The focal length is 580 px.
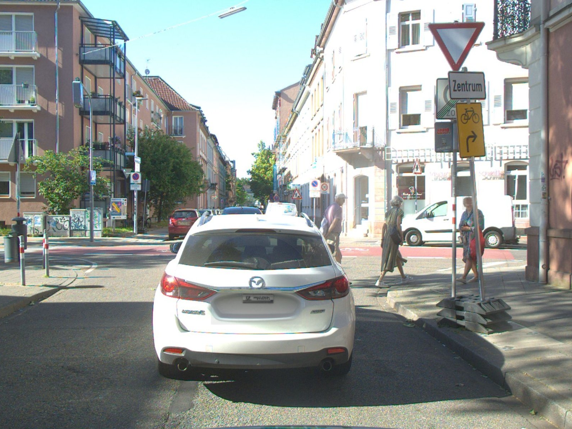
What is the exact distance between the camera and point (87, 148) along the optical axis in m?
33.0

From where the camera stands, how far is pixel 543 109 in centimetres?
1004

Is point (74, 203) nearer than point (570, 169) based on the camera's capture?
No

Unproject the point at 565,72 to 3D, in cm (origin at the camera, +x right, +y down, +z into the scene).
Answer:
(458, -222, 955)

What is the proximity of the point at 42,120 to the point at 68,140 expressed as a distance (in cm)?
174

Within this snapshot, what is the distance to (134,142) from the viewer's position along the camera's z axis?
42718mm

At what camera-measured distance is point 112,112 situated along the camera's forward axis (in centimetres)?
3309

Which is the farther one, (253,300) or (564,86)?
(564,86)

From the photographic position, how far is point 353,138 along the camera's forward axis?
30068mm

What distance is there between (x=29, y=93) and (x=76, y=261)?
20.3 m

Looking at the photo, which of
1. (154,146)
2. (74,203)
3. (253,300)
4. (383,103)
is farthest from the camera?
(154,146)

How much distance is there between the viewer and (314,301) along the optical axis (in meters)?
4.54

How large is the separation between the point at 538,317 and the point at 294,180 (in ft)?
198

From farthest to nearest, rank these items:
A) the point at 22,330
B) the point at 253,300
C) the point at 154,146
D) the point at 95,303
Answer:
the point at 154,146 > the point at 95,303 > the point at 22,330 > the point at 253,300

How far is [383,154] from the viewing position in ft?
93.9

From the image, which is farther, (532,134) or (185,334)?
(532,134)

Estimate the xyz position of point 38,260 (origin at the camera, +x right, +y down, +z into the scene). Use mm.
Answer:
(-6825, 1201, 15813)

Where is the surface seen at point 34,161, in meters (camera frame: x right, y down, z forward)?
(-12.50, -2.53, 28.44)

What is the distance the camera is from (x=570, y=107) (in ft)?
30.9

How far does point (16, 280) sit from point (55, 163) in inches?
701

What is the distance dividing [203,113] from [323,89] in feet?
128

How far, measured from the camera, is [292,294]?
4.56 m

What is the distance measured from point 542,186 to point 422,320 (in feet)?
12.8
